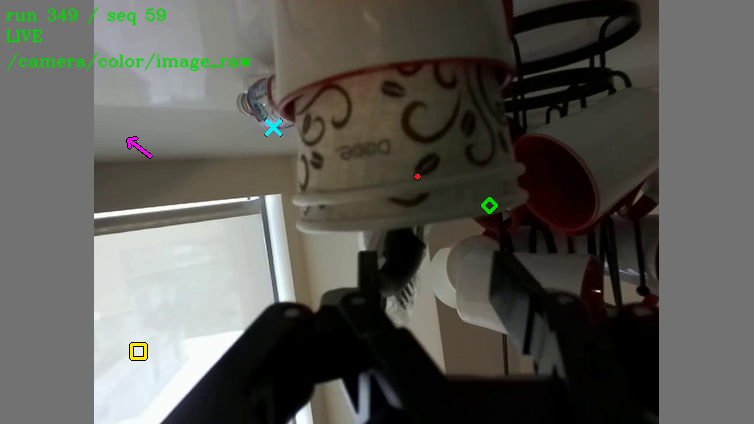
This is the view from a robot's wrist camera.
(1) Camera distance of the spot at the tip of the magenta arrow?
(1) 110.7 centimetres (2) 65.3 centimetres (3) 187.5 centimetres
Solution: (2)
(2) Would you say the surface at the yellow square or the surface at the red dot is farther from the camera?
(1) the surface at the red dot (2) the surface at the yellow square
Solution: (2)
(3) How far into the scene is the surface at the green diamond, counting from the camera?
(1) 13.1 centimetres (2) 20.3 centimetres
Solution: (1)
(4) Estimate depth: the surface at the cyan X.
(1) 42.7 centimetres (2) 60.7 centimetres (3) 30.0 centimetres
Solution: (1)
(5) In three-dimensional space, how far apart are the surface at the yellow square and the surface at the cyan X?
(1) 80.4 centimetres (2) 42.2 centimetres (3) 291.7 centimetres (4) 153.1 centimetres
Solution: (1)
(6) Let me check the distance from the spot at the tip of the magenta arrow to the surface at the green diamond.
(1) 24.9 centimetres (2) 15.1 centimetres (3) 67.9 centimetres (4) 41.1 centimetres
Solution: (3)
